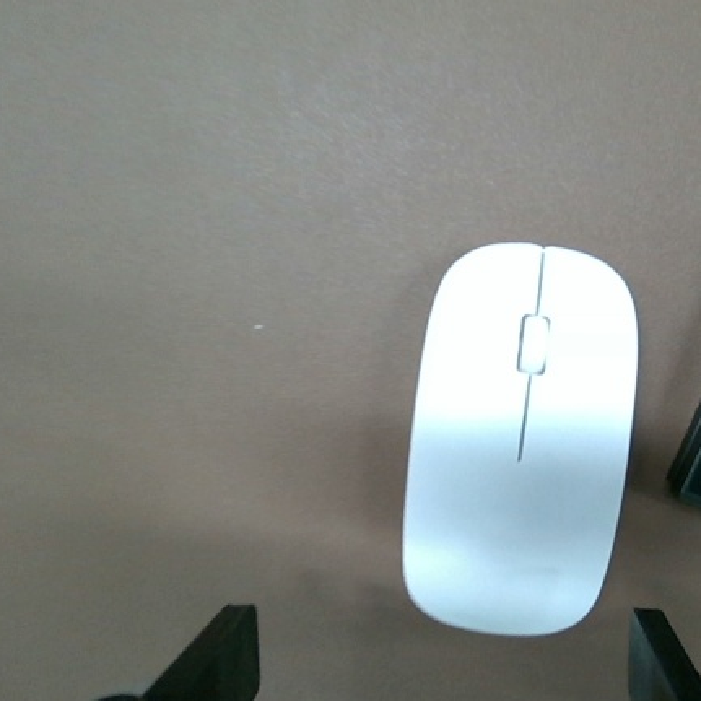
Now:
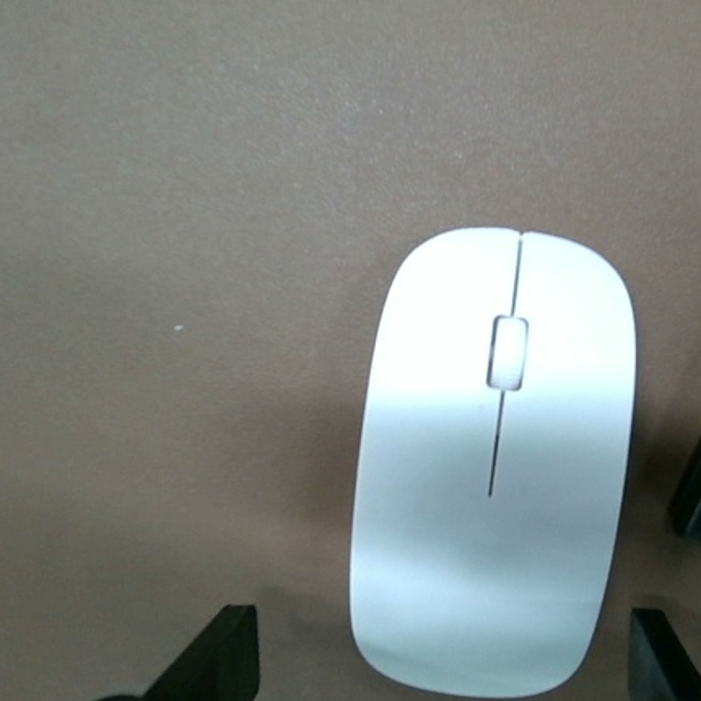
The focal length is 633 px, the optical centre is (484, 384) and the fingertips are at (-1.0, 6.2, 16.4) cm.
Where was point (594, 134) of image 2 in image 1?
[602, 164]
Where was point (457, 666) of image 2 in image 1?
[490, 613]
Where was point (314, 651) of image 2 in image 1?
[368, 617]
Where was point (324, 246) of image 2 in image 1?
[379, 258]
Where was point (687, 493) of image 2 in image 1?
[682, 462]
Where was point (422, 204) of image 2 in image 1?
[460, 223]
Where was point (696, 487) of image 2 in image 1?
[690, 456]
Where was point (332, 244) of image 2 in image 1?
[386, 257]
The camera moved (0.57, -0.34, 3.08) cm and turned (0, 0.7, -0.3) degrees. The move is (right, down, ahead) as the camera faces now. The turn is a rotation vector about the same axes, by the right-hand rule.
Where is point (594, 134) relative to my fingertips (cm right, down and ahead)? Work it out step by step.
Match in image 1: (602, 164)
Lens distortion: small
Corrected for the turn = (602, 164) rotated by (0, -0.7, 0.3) degrees = (595, 165)
Disparity in y = 165 - 134 = 31 px
Pixels from centre = 165 - 384 = -219 px
Depth = (focal length * move down - pixels from centre * move ahead) / disparity = (633 * (-0.34) - (-219) * 3.08) / 31 = (-215.22 - (-674.52)) / 31 = 459.3 / 31 = 14.8 cm
Right of the camera = (x - centre x) * depth / focal length = (594 - 484) * 14.8 / 633 = 2.6 cm
Down from the camera = (y - centre y) * depth / focal length = (134 - 384) * 14.8 / 633 = -5.8 cm
From the fingertips = (right, down, depth) - fingertips = (2.6, -5.8, 14.8) - (-1.0, 6.2, 16.4) = (3.6, -12.0, -1.6) cm
If I closed now, would that point be between the fingertips? no
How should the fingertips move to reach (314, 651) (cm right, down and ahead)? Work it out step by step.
Match in image 1: (368, 617)
Lens distortion: small
Corrected for the turn = (368, 617) rotated by (0, -0.7, 0.3) degrees = (359, 617)
Disparity in x = 359 - 314 = 45 px
Pixels from centre = 359 - 484 = -125 px
Depth = (focal length * move right - pixels from centre * move ahead) / disparity = (633 * 0.57 - (-125) * 3.08) / 45 = (360.81 - (-385)) / 45 = 745.81 / 45 = 16.6 cm
Right of the camera = (x - centre x) * depth / focal length = (314 - 484) * 16.6 / 633 = -4.5 cm
Down from the camera = (y - centre y) * depth / focal length = (651 - 384) * 16.6 / 633 = 7.0 cm
From the fingertips = (right, down, depth) - fingertips = (-4.5, 7.0, 16.6) - (-1.0, 6.2, 16.4) = (-3.5, 0.8, 0.2) cm
If I closed now, would that point be between the fingertips? maybe
